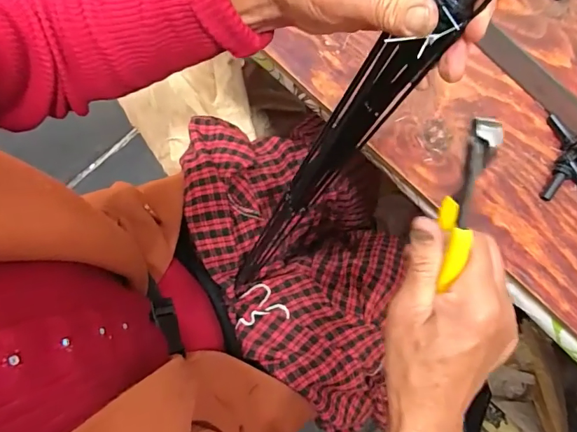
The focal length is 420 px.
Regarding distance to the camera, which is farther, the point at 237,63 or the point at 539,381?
the point at 539,381

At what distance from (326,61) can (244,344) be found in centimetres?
33.6

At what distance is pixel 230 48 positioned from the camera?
1.018 ft

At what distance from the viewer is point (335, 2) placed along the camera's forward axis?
0.740 ft

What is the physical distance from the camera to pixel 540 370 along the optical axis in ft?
2.971

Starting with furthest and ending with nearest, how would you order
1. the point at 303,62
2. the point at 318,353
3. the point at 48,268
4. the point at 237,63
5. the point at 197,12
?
the point at 237,63 → the point at 318,353 → the point at 303,62 → the point at 197,12 → the point at 48,268

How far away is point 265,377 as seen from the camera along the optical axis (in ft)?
1.581

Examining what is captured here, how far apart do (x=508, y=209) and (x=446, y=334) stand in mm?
217

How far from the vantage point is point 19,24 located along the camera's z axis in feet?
0.991

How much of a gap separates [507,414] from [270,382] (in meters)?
0.785

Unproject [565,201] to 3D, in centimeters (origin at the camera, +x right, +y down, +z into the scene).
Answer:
(27.5, -1.4, 39.3)

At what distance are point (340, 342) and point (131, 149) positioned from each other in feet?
3.181

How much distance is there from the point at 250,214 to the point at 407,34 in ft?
1.180

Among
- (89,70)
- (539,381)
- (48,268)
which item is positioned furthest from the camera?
(539,381)

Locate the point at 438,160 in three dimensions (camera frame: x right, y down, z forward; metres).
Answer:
(0.152, -0.056, 0.410)

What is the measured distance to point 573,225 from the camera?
1.275 feet

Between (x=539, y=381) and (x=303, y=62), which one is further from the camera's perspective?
(x=539, y=381)

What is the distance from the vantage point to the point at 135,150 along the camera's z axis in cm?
127.5

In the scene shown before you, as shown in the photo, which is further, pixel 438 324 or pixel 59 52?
pixel 59 52

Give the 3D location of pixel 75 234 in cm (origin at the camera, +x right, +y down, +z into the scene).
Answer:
(-10.9, 0.9, 23.1)

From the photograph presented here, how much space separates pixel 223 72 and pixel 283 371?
19.82 inches

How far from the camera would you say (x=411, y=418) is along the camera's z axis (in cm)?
24.1

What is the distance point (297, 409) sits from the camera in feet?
1.647
